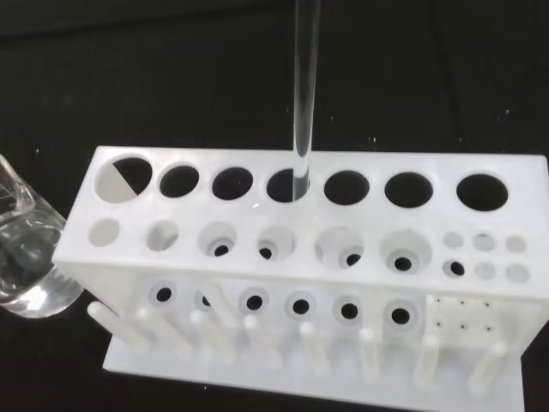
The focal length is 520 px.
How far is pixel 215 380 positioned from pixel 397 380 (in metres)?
0.099

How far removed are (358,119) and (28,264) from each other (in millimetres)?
239

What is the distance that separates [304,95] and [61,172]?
267 millimetres

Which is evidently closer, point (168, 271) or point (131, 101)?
point (168, 271)

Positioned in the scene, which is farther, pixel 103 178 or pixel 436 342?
pixel 103 178

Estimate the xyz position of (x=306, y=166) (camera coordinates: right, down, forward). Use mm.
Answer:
(14, -19, 248)

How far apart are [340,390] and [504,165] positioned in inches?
5.58

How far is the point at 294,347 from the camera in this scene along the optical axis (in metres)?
0.295

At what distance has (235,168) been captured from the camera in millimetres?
268

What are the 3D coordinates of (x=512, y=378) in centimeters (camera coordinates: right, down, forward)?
(11.9, 8.7, 26.9)

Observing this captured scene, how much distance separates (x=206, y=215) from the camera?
253mm

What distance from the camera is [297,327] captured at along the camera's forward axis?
0.301 m

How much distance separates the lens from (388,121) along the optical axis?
1.243ft

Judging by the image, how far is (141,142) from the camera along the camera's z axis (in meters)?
0.406

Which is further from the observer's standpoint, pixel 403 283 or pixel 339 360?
pixel 339 360

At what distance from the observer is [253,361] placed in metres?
0.296

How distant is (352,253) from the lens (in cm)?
32.2
